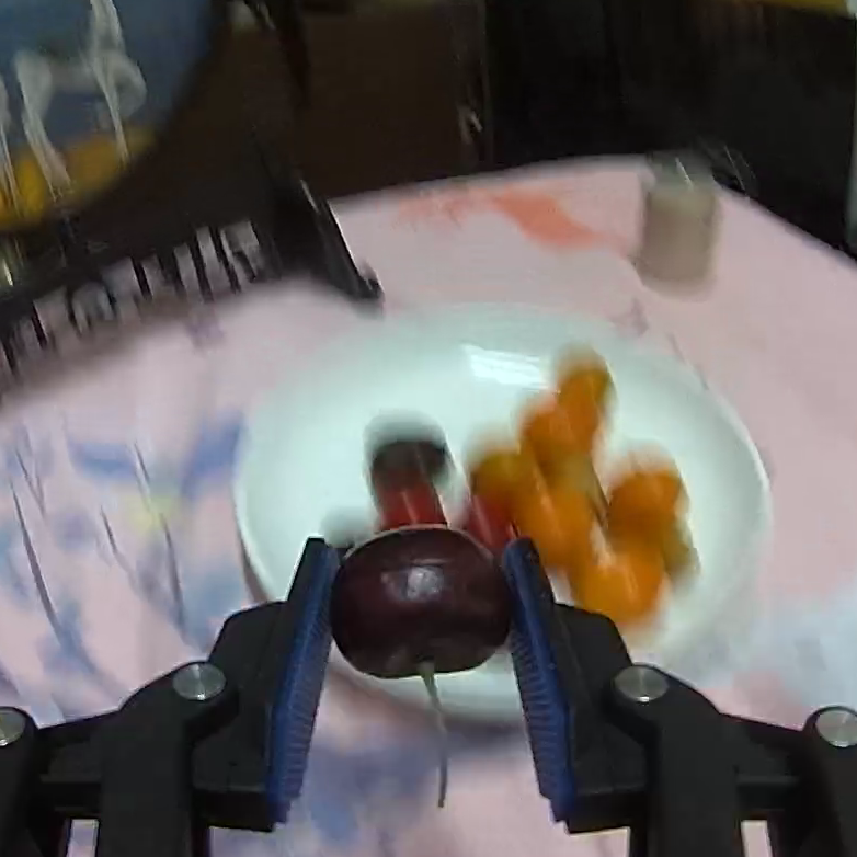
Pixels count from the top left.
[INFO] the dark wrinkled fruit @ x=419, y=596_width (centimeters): 3.1
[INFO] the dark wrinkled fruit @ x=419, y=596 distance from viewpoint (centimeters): 10.8
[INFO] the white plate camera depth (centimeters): 40.8
